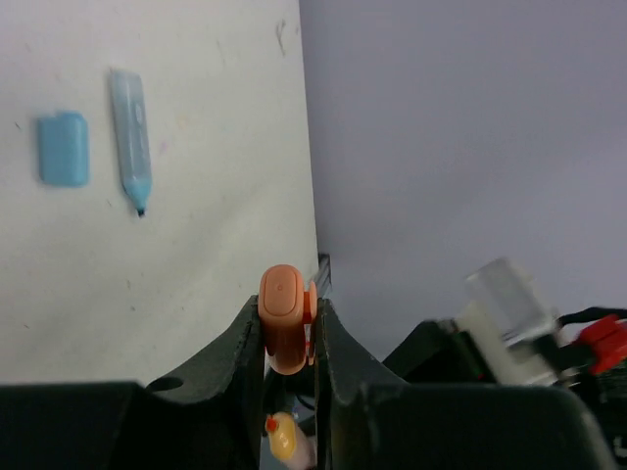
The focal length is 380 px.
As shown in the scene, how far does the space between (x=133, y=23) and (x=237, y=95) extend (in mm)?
159

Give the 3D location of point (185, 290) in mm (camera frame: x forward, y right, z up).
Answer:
(365, -128, -50)

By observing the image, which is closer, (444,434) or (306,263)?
(444,434)

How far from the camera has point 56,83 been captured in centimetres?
22.7

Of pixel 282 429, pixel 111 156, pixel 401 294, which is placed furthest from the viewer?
pixel 401 294

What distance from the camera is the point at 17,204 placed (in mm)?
210

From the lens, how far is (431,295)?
2.702 feet

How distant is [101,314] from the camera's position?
0.271 metres

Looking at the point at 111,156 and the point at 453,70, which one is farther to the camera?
the point at 453,70

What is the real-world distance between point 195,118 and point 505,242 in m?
0.608

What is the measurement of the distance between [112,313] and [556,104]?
67.0 cm

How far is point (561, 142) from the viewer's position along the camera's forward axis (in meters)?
0.618

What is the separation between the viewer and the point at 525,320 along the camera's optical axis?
0.184 m

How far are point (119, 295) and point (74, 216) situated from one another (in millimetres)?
70

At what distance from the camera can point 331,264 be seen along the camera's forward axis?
0.858 m

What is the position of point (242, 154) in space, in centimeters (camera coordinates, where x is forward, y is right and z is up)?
(45.5, -9.2, 10.0)

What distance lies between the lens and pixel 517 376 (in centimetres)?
19.9

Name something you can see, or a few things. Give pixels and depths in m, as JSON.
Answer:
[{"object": "orange cap", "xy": [282, 299], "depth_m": 0.121}, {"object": "blue cap", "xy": [64, 150], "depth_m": 0.219}, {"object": "uncapped light-blue highlighter", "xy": [129, 138], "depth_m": 0.271}]
